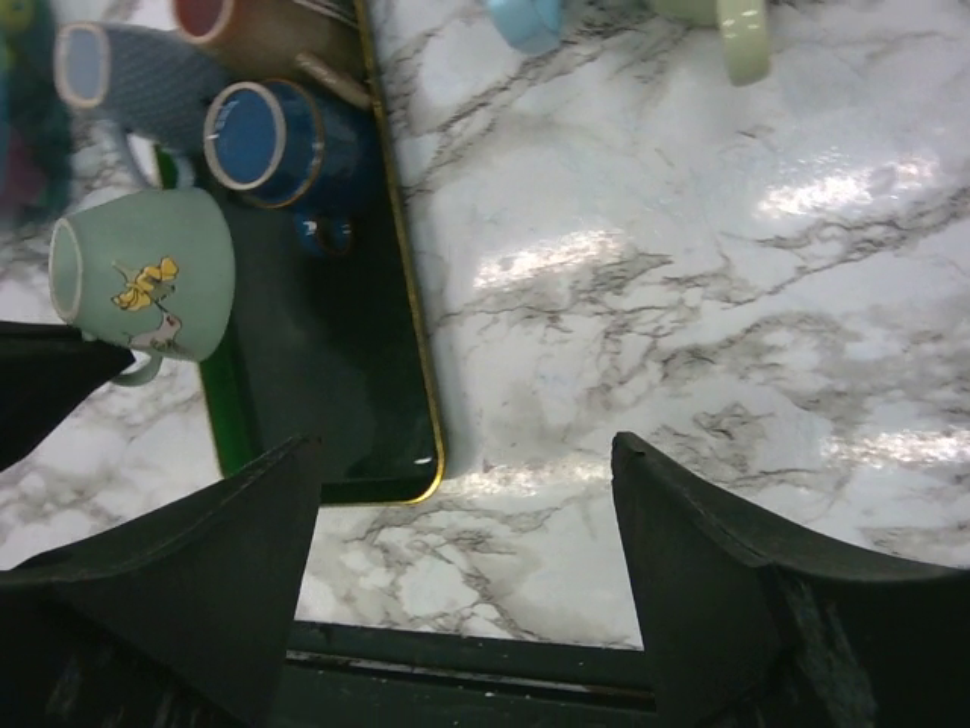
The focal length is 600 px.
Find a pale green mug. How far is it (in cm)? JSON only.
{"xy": [743, 34], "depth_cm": 19.8}
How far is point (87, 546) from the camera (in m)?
0.08
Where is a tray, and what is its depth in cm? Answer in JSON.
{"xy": [325, 355], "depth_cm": 38.6}
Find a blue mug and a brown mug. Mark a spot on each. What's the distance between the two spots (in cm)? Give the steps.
Blue mug: at (291, 147), depth ≈ 28.0 cm
Brown mug: at (264, 38), depth ≈ 28.7 cm
Offset in the image plane ≈ 5.8 cm
Depth offset = 28.7 - 28.0 = 0.7 cm
Total distance = sqrt(offset in the image plane^2 + depth offset^2) = sqrt(5.8^2 + 0.7^2) = 5.8 cm
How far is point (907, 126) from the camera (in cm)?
24.5
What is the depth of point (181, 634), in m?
0.08
